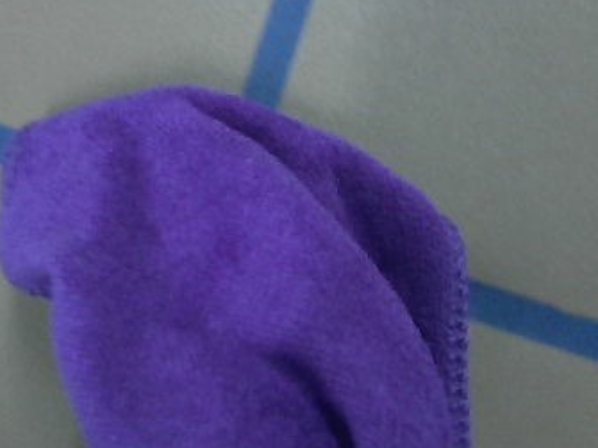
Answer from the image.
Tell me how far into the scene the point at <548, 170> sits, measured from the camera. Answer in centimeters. 21.4 centimeters
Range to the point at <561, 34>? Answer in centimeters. 21.7 centimeters
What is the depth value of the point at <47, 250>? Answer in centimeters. 18.4 centimeters
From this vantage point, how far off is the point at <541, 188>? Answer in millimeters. 214 millimeters
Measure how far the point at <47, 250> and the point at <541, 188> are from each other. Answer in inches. 4.9 inches
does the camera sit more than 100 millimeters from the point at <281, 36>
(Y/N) Y
